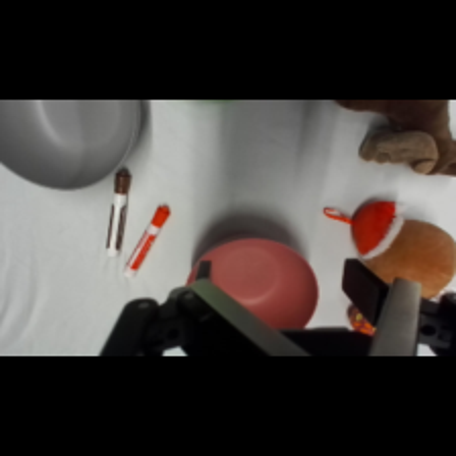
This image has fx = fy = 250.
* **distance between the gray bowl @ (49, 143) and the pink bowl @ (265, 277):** 34.0 cm.
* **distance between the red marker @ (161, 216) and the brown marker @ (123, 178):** 6.8 cm.
